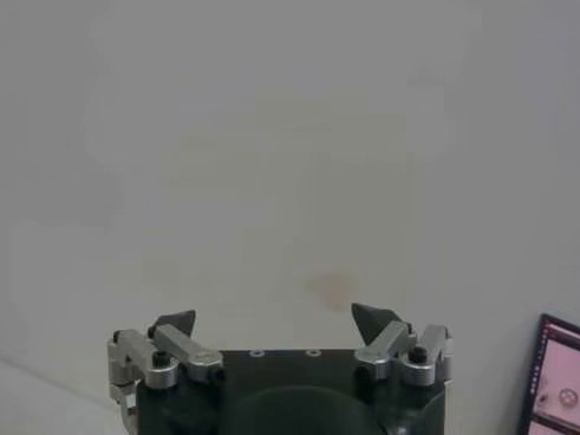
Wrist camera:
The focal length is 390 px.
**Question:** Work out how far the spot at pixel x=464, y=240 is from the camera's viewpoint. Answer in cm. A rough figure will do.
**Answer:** 65 centimetres

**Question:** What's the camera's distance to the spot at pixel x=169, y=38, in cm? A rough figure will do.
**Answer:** 62 centimetres

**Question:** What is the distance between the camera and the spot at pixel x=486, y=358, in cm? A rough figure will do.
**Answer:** 65 centimetres

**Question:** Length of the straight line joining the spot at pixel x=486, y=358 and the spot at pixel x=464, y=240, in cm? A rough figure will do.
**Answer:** 20 centimetres

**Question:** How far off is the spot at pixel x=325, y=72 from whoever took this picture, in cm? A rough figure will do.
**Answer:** 63 centimetres

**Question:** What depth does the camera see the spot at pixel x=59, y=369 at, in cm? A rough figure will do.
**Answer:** 61 centimetres

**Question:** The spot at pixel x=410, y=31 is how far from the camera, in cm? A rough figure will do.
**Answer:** 63 centimetres

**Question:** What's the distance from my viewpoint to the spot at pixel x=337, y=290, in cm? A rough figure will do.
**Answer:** 64 centimetres

